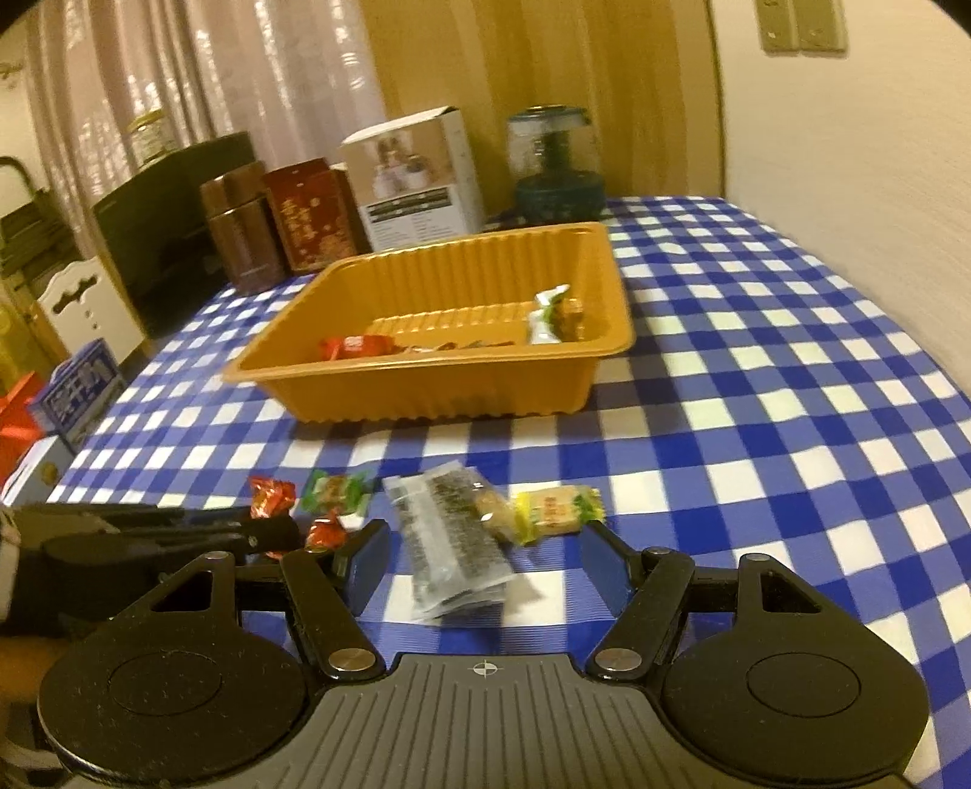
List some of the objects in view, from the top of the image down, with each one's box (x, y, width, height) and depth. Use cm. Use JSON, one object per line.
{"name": "clear food chopper", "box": [508, 105, 97, 120], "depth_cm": 48.1}
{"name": "white cardboard box", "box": [341, 107, 143, 144], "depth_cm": 48.6}
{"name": "black monitor", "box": [93, 132, 162, 207], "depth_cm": 69.5}
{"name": "red box", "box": [263, 158, 104, 117], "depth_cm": 55.6}
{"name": "brown canister", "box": [200, 162, 88, 133], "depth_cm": 55.6}
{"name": "yellow plastic basket", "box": [223, 223, 411, 199], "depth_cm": 40.6}
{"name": "red wrapped candy", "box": [320, 334, 79, 27], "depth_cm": 34.5}
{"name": "clear plastic packet", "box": [384, 462, 129, 157], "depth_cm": 18.6}
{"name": "clear plastic packet", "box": [464, 468, 71, 78], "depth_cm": 20.9}
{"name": "red wrapped candy", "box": [249, 476, 47, 42], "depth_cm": 23.2}
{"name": "red wrapped candy", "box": [305, 509, 42, 41], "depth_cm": 22.0}

